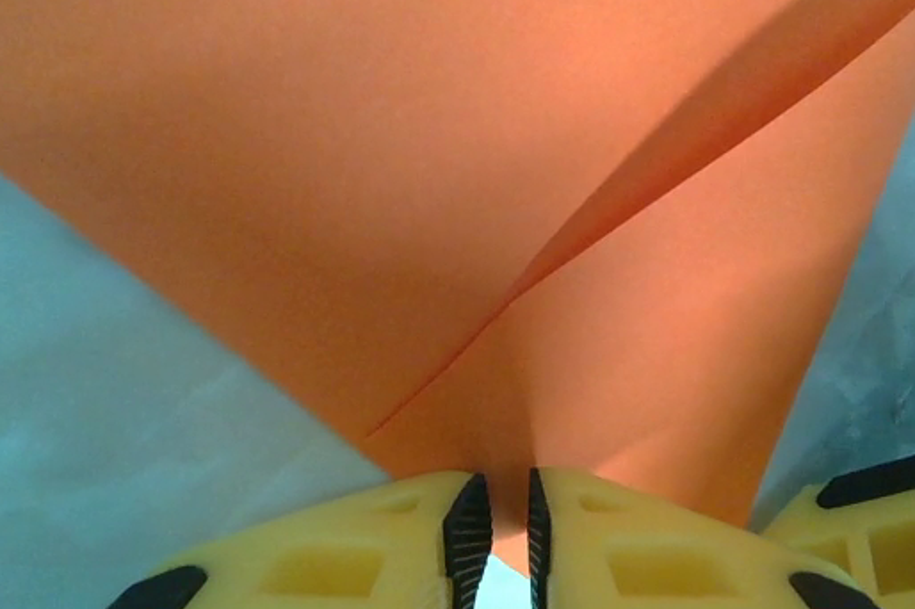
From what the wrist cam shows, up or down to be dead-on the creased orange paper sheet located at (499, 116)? up
